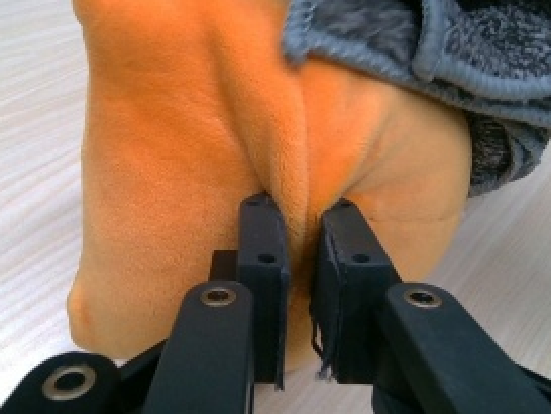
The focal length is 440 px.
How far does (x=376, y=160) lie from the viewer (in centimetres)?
10.7

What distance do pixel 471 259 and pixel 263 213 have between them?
15.1 centimetres

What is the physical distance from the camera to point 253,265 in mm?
79

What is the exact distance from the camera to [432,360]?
0.059 metres

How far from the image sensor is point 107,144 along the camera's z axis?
0.105 m

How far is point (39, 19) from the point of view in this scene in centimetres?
32.2

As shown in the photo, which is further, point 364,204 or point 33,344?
point 33,344

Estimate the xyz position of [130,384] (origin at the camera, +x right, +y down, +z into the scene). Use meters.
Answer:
(-0.021, 0.026, 0.063)

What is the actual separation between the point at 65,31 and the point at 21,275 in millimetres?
212

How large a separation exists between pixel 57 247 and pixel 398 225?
14.5 centimetres

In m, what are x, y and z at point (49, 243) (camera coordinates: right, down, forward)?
(-0.100, 0.016, 0.190)

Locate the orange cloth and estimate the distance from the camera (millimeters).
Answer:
[214,118], 100 millimeters

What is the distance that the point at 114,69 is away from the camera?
9.8cm

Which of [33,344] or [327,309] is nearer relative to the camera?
[327,309]

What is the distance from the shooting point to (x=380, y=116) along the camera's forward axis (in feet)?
0.385

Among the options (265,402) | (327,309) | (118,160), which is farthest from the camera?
(265,402)

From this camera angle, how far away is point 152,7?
93 millimetres

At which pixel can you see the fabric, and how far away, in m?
(299, 247), 0.101 m

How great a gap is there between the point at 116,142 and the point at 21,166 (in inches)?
5.76
